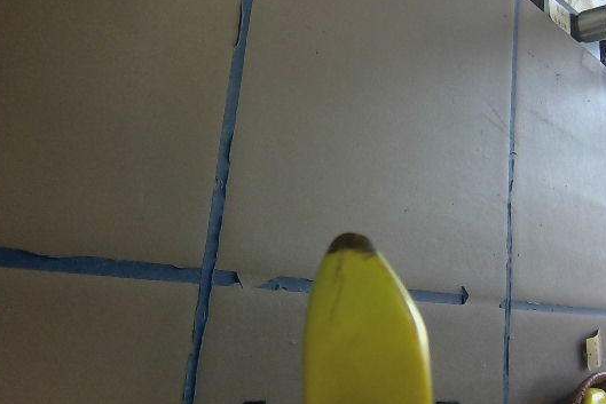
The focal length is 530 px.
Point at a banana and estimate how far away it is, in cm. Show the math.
Pixel: (366, 341)
Opposite edges: (306, 324), (423, 324)
Size in pixels = 423 - 306 = 117 px
Physical size ≈ 2.9 cm
Depth = focal length · physical size / size in pixels = 530 · 2.9 / 117 = 13.1 cm
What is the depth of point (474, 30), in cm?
61.5
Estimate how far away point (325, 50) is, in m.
0.445
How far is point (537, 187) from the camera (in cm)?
68.1
